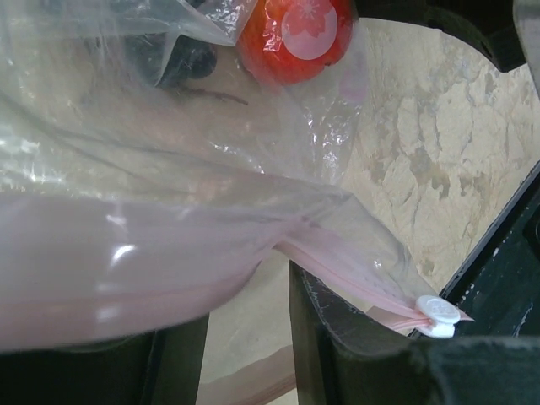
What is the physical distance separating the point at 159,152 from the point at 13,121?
0.063 m

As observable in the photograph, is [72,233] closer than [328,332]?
No

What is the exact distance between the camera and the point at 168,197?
18.3cm

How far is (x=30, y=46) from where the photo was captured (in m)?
0.158

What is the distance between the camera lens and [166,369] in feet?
0.266

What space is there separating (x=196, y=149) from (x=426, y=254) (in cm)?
18.1

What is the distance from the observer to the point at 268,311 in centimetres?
19.8

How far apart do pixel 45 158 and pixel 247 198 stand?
99 mm

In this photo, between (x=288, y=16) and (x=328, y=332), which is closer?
(x=328, y=332)

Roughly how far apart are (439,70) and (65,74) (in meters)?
0.266

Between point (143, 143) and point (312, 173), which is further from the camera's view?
point (312, 173)

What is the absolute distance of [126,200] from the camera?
17.5cm

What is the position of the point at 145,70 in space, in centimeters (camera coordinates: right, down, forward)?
(-6.1, -6.4, 17.6)

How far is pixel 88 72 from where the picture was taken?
16.8 cm

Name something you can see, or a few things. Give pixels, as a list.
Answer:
- pink zip strip (344, 270)
- white slider (440, 314)

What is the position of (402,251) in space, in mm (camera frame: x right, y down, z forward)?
(91, 34, 252)

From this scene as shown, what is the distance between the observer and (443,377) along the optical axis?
0.103 feet

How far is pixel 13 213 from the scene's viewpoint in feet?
0.507
